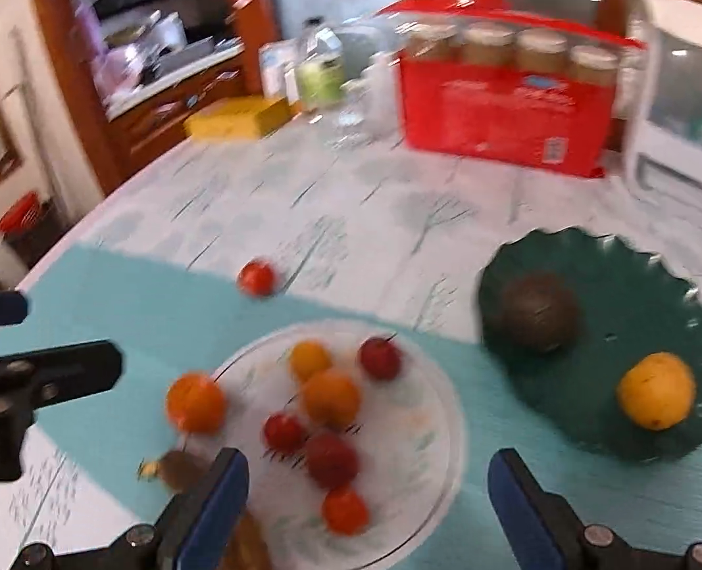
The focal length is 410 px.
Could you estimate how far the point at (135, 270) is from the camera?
426 millimetres.
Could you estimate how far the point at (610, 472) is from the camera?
211 millimetres.
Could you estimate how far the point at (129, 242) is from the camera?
473 millimetres.
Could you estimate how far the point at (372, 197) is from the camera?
475 millimetres.
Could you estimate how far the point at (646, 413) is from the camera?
199 millimetres.
